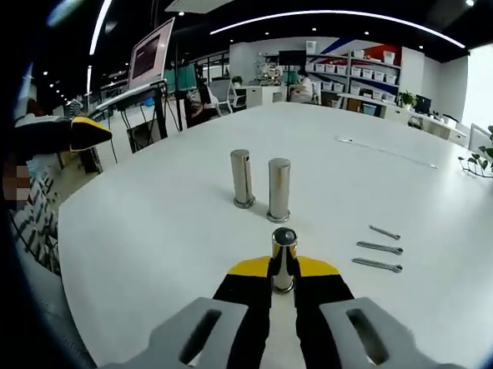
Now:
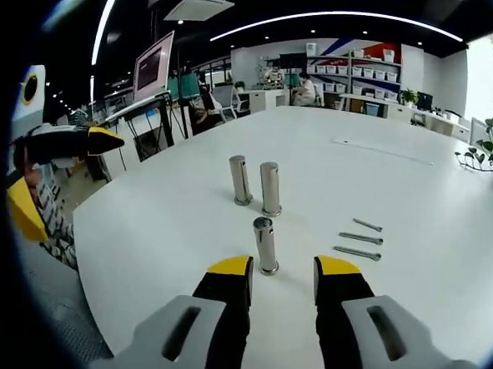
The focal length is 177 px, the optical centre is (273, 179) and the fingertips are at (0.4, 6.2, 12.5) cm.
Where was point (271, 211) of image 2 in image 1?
[278, 216]
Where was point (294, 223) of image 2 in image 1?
[306, 231]
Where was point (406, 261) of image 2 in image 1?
[424, 272]
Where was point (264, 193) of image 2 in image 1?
[270, 195]
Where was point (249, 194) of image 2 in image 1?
[251, 195]
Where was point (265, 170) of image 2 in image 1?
[274, 168]
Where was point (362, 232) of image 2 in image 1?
[381, 241]
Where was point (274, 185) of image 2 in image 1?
[284, 186]
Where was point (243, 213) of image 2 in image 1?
[245, 217]
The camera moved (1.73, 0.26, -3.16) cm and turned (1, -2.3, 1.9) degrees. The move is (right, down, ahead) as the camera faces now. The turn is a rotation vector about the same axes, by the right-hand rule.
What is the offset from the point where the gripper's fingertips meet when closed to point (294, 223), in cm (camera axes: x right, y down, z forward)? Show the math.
Same point in image 1: (306, 231)
Lens distortion: small
Without the rotation = (306, 231) rotated by (-1, 2.3, -1.9) degrees = (315, 234)
Parallax in x = 315 - 294 = 21 px
Pixels from centre = 315 - 273 = 42 px
Depth = (focal length × move right - pixels from centre × move ahead) / parallax = (177 × 1.73 - 42 × (-3.16)) / 21 = (306.21 - (-132.72)) / 21 = 438.93 / 21 = 20.9 cm
Right of the camera ≈ 2.6 cm
Down from the camera ≈ 5.3 cm
Offset = (right, down, depth) - fingertips = (2.6, 5.3, 20.9) - (0.4, 6.2, 12.5) = (2.2, -0.9, 8.4) cm
Would the fingertips close on that exact spot? no
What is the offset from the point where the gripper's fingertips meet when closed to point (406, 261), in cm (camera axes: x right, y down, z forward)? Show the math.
Same point in image 1: (424, 272)
Lens distortion: too large to triangulate
Depth by eye ≈ 13.2 cm
Right of the camera ≈ 14.1 cm
Down from the camera ≈ 8.6 cm
Offset = (right, down, depth) - fingertips = (14.1, 8.6, 13.2) - (0.4, 6.2, 12.5) = (13.7, 2.4, 0.7) cm
Would the fingertips close on that exact spot? no
